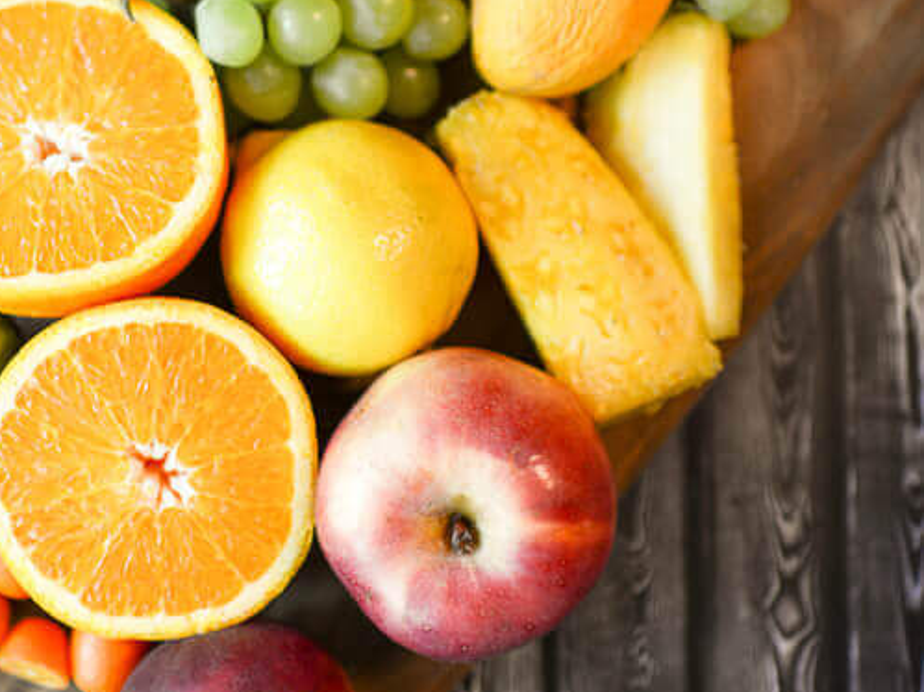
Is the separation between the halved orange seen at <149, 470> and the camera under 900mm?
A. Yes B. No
A
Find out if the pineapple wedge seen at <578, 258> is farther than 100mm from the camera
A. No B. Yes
B
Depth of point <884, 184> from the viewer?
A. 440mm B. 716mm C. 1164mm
A
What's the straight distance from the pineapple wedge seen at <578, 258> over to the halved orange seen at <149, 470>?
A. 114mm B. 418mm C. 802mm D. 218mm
A
